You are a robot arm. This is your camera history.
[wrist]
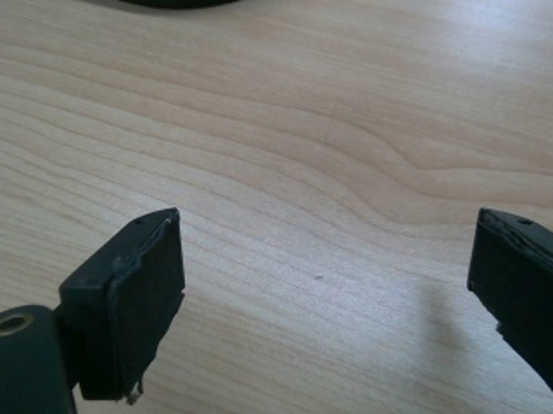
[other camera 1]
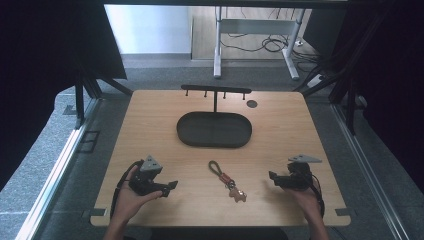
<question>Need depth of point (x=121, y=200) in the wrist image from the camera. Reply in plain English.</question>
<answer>Looking through the camera, point (x=121, y=200) in the wrist image is about 15.1 centimetres away.</answer>
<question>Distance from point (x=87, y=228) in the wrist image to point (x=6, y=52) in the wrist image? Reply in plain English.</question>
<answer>The real-world distance between point (x=6, y=52) in the wrist image and point (x=87, y=228) in the wrist image is approximately 13.0 centimetres.</answer>
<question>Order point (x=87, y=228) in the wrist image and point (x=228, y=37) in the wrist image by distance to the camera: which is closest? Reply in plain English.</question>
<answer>Depth-wise, of point (x=87, y=228) in the wrist image and point (x=228, y=37) in the wrist image, the nearer is point (x=87, y=228) in the wrist image.</answer>
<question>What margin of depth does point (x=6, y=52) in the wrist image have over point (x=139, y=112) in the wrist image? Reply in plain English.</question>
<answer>Relative to point (x=139, y=112) in the wrist image, point (x=6, y=52) in the wrist image is further back by 3.4 centimetres.</answer>
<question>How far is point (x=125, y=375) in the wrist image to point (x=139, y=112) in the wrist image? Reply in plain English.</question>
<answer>The straight-line distance between point (x=125, y=375) in the wrist image and point (x=139, y=112) in the wrist image is 13.2 centimetres.</answer>
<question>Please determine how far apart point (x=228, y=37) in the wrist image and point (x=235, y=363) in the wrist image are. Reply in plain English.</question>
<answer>As the crow flies, point (x=228, y=37) in the wrist image to point (x=235, y=363) in the wrist image is 15.2 centimetres.</answer>
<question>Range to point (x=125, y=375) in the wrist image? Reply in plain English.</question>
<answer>Relative to the camera, point (x=125, y=375) in the wrist image sits at a depth of 6.8 centimetres.</answer>
